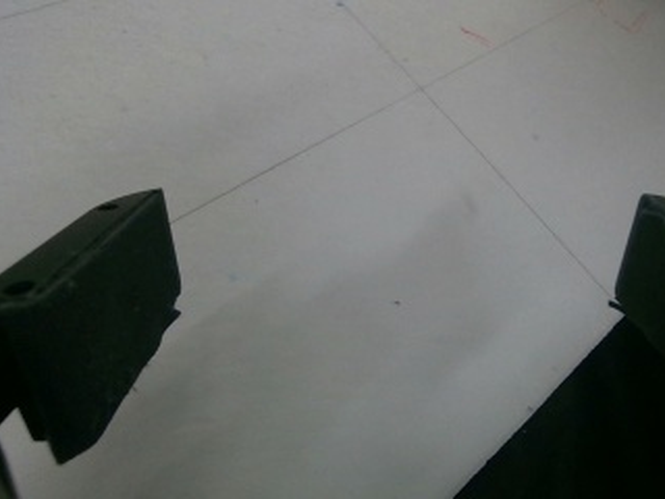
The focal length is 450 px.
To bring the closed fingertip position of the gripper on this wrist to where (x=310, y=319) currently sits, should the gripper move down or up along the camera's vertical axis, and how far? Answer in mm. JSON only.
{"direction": "down", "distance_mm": 24}

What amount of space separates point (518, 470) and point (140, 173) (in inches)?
5.35

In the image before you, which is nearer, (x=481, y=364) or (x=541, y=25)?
(x=481, y=364)

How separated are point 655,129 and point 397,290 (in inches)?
5.46

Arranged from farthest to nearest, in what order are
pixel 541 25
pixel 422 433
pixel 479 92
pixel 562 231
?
pixel 541 25 > pixel 479 92 > pixel 562 231 > pixel 422 433

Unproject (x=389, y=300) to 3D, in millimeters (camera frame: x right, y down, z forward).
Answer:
(17, 15, 132)

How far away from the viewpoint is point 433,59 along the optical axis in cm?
17.4

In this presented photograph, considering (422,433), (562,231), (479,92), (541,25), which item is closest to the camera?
(422,433)

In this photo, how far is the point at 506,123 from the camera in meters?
0.167

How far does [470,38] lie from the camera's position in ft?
0.598

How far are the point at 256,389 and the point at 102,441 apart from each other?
3.6cm

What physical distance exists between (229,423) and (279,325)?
1.07 inches

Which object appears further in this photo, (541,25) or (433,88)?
(541,25)

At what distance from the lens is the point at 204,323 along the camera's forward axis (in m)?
0.123

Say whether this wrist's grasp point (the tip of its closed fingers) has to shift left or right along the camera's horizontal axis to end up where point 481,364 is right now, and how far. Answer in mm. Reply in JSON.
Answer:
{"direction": "right", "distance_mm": 29}

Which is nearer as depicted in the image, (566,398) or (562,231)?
(566,398)

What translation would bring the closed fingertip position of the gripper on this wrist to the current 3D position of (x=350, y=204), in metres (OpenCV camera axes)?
(-0.008, -0.010, 0.036)

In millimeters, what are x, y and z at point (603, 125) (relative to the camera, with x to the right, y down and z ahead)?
(110, -50, 174)

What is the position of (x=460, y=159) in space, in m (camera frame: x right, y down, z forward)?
(0.045, -0.032, 0.157)

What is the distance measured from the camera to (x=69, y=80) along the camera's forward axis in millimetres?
148

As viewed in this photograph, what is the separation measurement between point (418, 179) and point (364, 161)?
0.063ft

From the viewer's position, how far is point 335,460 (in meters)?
0.113

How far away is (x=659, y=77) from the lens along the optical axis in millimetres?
191

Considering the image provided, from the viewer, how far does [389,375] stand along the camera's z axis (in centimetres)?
12.3

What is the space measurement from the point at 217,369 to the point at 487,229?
93mm

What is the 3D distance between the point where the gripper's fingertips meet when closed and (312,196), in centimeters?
4.2

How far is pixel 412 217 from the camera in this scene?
0.144m
